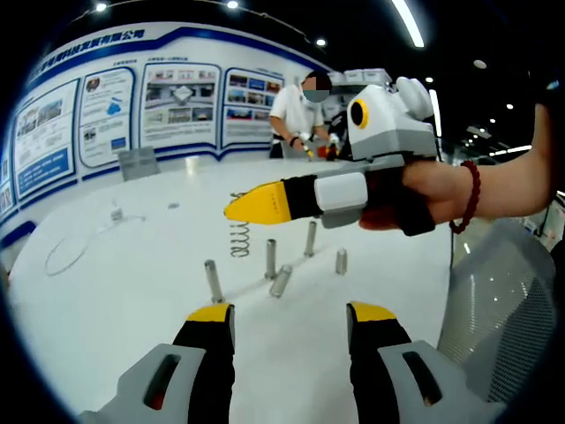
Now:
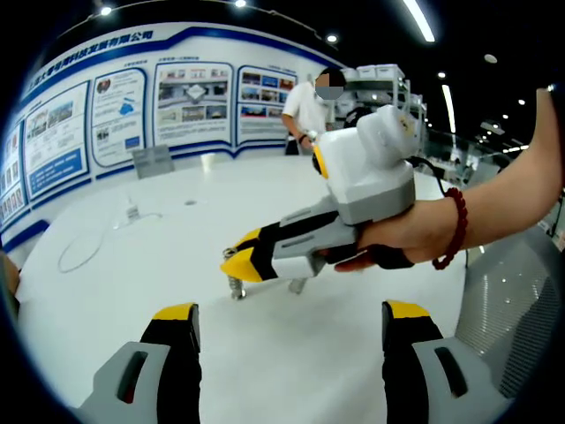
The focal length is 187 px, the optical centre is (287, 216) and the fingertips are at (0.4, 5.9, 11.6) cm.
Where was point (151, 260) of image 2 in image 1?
[135, 263]
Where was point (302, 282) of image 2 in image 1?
[283, 285]
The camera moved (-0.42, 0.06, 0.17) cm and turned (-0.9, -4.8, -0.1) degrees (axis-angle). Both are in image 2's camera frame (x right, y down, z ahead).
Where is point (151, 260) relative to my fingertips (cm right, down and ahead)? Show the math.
Match in image 1: (135, 263)
Lens distortion: too large to triangulate
Depth by eye ≈ 24.6 cm
Right of the camera ≈ -22.7 cm
Down from the camera ≈ 7.3 cm
From the fingertips = (right, down, depth) - fingertips = (-22.7, 7.3, 24.6) - (0.4, 5.9, 11.6) = (-23.1, 1.4, 13.0) cm
Would the fingertips close on that exact spot? no
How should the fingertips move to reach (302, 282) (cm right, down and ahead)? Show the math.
Match in image 1: (283, 285)
Lens distortion: small
Without the rotation = (283, 285) rotated by (0.9, 4.8, 0.1) degrees = (299, 282)
Disparity in x = 299 - 302 = -3 px, too small to triangulate
Depth by eye ≈ 22.6 cm
Right of the camera ≈ 1.9 cm
Down from the camera ≈ 8.4 cm
From the fingertips = (right, down, depth) - fingertips = (1.9, 8.4, 22.6) - (0.4, 5.9, 11.6) = (1.5, 2.5, 11.0) cm
Would the fingertips close on that exact spot? no
